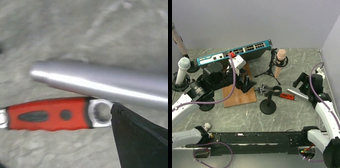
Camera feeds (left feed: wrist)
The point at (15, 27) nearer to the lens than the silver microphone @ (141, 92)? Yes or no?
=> No.
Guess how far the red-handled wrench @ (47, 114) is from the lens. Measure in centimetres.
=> 27 centimetres.
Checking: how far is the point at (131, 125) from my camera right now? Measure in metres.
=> 0.12 metres.
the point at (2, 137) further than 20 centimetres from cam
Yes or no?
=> Yes.
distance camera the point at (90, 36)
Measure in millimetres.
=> 269 millimetres.
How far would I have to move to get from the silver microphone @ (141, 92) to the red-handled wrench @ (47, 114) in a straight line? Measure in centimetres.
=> 10 centimetres.
